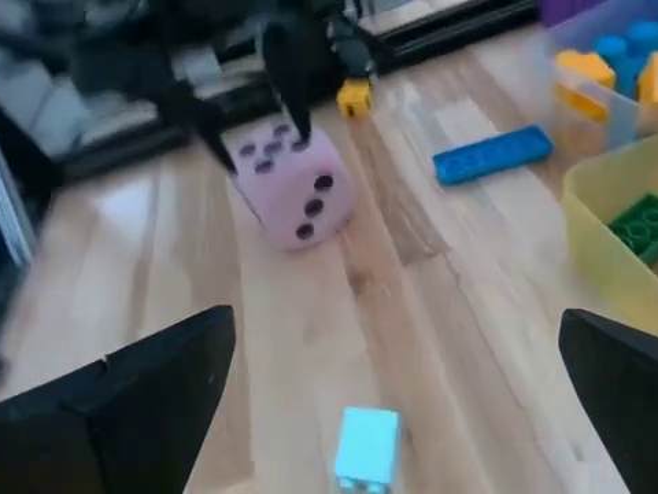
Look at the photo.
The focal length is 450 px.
**Question:** the depth at the spot at pixel (361,209)?
**Answer:** It's about 397 millimeters away.

**Question:** distance camera the spot at pixel (527,323)
**Answer:** About 282 millimeters from the camera.

**Question:** Under 920 millimeters from the camera, the spot at pixel (542,158)? Reply YES or NO.
**Answer:** YES

**Question:** Verify: the spot at pixel (566,292) has smaller depth from the camera than the spot at pixel (336,143). Reply YES or NO.
**Answer:** YES

**Question:** At what distance from the camera does the spot at pixel (421,98) appear?
**Answer:** About 482 millimeters from the camera.

**Question:** The spot at pixel (155,210) is less than 260 millimeters from camera, true? Reply YES or NO.
**Answer:** NO

